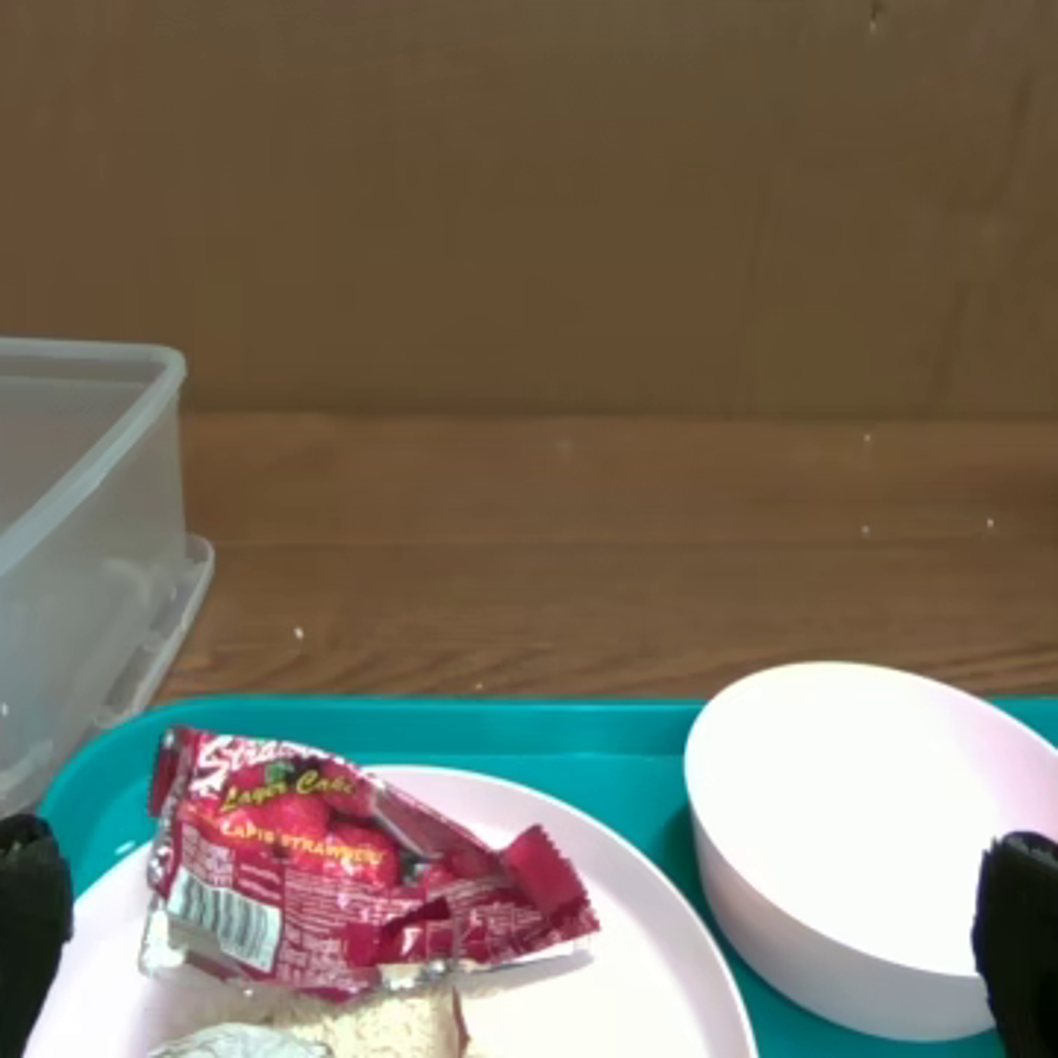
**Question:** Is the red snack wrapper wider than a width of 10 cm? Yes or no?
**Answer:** no

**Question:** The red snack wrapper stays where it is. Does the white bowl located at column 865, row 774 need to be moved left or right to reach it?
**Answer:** left

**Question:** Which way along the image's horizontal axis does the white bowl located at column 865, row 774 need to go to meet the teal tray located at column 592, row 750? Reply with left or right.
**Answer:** left

